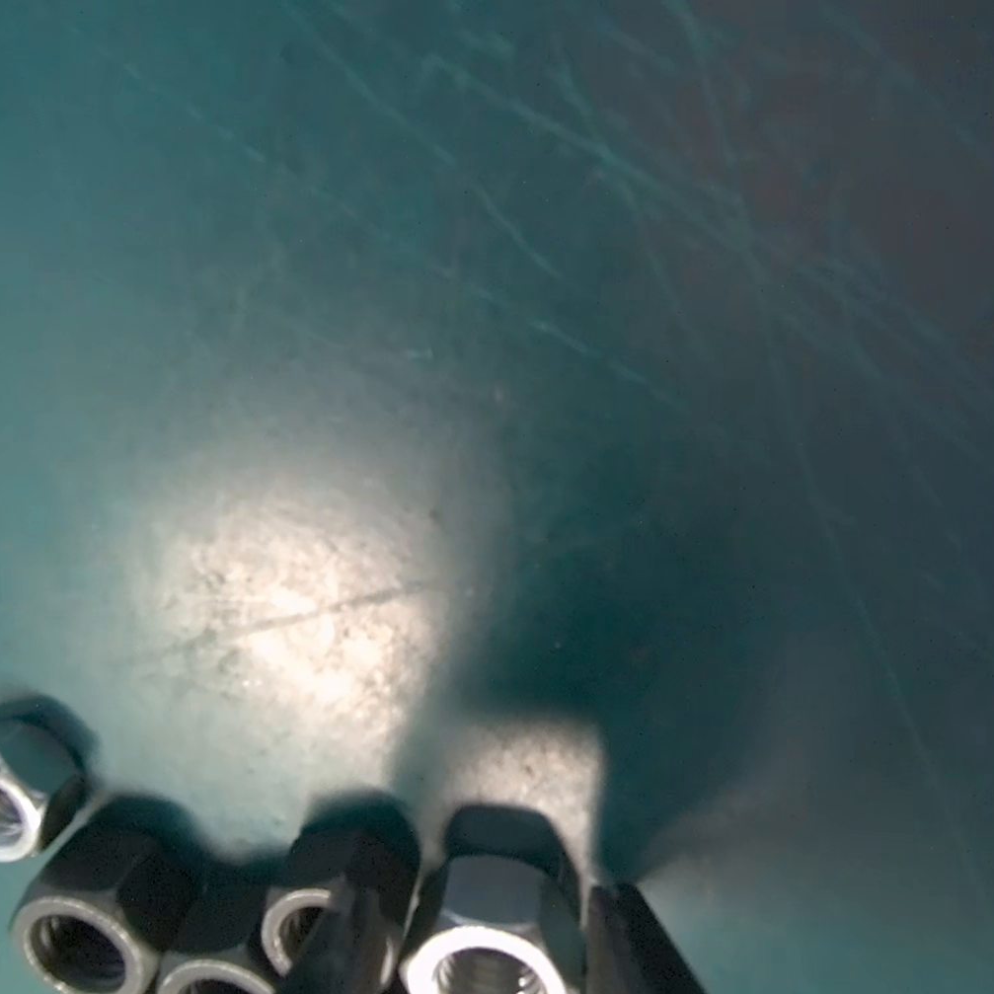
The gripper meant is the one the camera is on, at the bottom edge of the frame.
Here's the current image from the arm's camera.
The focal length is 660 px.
Q1. Distance of the hex nut near (6, 779) from the gripper fingertips? Reply in plain English.
A1. Distance from the claw tips to the hex nut near (6, 779) is estimated at 0.073 meters.

